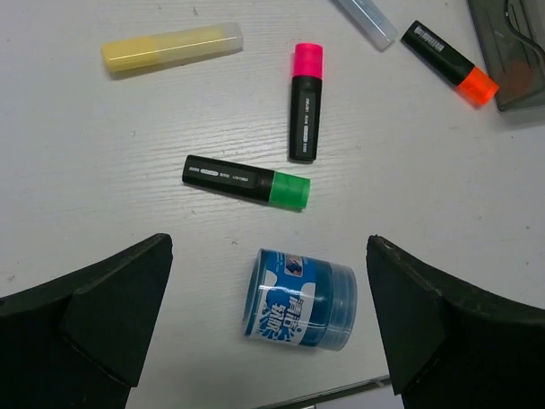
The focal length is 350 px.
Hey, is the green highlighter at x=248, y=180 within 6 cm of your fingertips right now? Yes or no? no
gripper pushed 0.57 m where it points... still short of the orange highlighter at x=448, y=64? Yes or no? no
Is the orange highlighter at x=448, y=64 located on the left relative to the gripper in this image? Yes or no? no
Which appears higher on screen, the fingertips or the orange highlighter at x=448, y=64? In the picture, the orange highlighter at x=448, y=64 appears higher than the fingertips.
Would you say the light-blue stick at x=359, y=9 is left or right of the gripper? Right, that's it.
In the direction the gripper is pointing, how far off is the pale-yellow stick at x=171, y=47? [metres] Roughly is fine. Roughly 0.20 m ahead of the tips.
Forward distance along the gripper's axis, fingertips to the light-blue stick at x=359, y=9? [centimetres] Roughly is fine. Estimated 27 cm.
